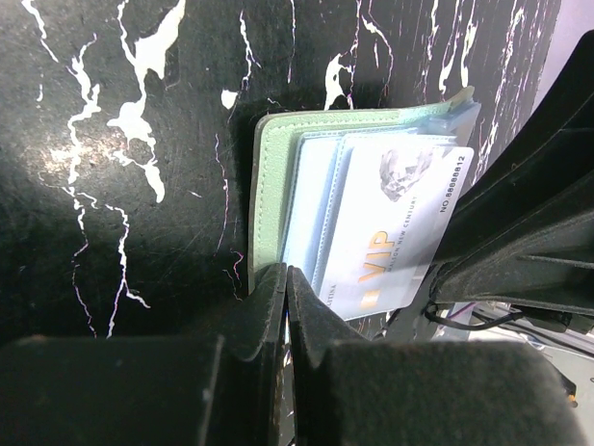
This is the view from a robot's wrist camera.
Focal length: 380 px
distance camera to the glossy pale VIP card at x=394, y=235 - 157 millimetres
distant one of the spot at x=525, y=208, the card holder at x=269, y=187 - the spot at x=525, y=208
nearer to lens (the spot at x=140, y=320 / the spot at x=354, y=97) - the spot at x=140, y=320
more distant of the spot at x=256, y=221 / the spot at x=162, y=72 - the spot at x=256, y=221
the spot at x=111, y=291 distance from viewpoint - 97 millimetres
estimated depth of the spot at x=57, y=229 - 82 millimetres
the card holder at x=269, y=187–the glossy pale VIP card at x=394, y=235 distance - 61 millimetres
